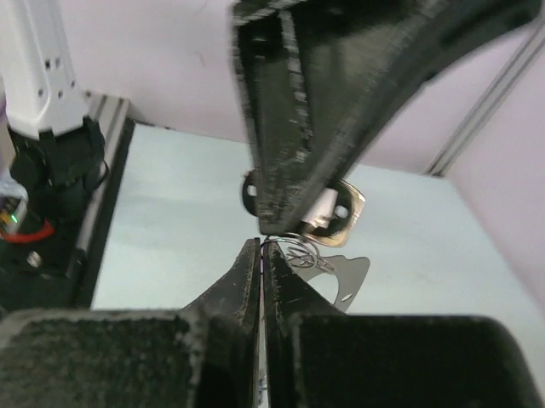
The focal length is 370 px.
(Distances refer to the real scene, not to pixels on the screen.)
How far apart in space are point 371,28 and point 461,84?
0.764 m

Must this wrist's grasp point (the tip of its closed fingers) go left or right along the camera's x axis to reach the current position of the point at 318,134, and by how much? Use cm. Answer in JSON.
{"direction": "right", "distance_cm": 2.1}

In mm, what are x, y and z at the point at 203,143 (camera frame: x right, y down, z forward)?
(-131, -114, 683)

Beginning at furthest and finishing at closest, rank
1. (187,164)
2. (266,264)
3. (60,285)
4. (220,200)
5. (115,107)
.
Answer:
1. (115,107)
2. (187,164)
3. (220,200)
4. (60,285)
5. (266,264)

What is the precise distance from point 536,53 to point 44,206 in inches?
34.22

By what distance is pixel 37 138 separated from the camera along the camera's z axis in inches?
13.77

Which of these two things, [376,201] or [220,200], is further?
[376,201]

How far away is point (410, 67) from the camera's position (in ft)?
0.405

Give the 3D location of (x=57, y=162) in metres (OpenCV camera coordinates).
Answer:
(-0.223, -0.043, 0.372)

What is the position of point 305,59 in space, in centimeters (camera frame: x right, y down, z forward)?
(1.2, -5.2, 13.2)

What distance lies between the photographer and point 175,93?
711 mm

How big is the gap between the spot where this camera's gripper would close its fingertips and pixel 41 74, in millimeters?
305

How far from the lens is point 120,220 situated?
501mm

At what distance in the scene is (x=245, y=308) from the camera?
79 millimetres

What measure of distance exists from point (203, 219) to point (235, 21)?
1.425 ft

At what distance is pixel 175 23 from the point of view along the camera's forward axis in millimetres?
621

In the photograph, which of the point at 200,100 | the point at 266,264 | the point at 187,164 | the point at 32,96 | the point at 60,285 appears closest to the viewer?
the point at 266,264

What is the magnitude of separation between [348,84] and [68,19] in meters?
0.659

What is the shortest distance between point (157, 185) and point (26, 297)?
0.795 feet

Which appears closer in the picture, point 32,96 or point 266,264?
point 266,264

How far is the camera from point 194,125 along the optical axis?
2.504ft

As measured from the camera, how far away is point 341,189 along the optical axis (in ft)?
0.441

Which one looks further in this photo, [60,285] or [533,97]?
[533,97]

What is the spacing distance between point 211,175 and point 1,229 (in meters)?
0.307

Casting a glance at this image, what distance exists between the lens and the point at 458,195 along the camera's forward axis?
0.833 metres

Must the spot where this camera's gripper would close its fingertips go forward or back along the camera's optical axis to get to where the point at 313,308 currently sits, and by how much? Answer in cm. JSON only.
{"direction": "back", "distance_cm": 7.0}

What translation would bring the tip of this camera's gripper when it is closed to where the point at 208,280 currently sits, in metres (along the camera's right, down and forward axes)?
(-0.080, 0.082, 0.326)
